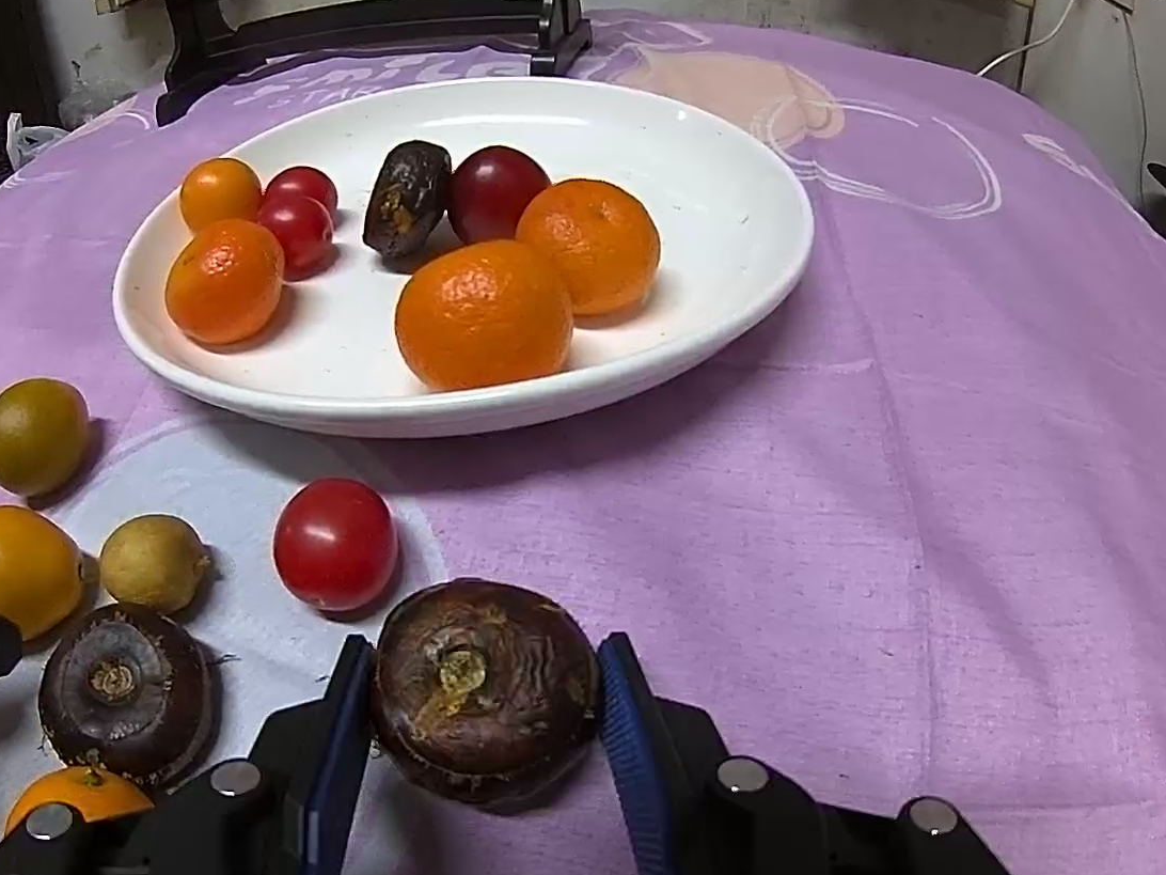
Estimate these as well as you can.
- Which side of the image has the red cherry tomato @ [337, 547] in it, right or left?
= left
- If the red cherry tomato @ [337, 547] were exchanged with the small yellow fruit @ [154, 562], would the red cherry tomato @ [337, 547] have to travel rightward in the camera's view?
= no
- Which half of the picture (left or right) would you mask so that the small yellow fruit @ [154, 562] stays visible?
= right
